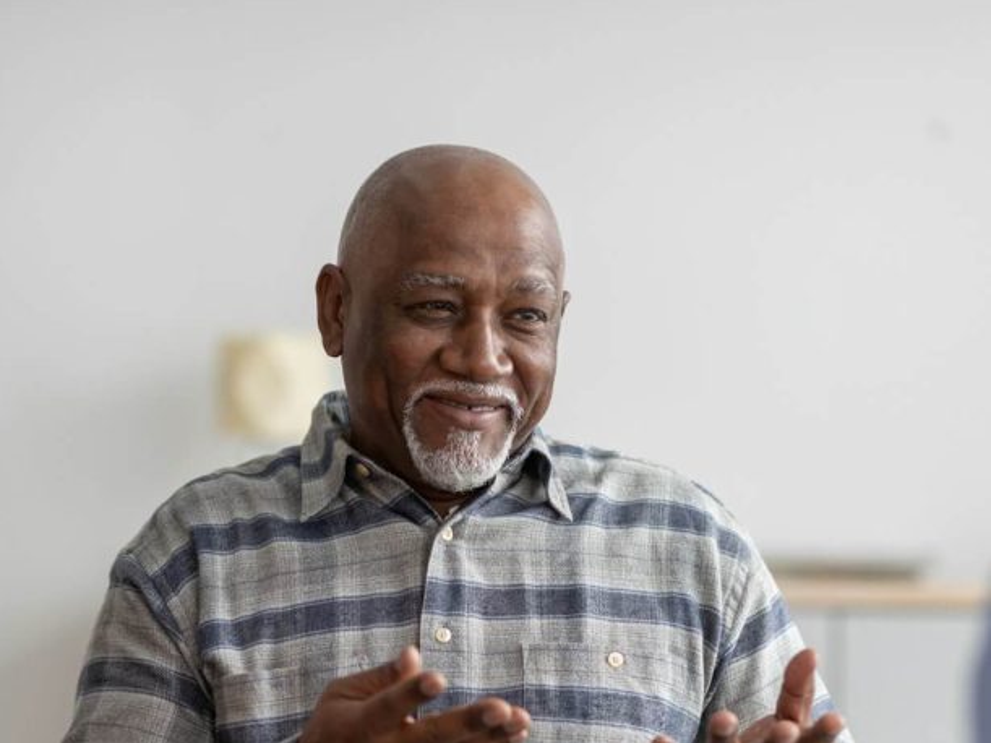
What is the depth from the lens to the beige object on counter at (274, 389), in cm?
357.6
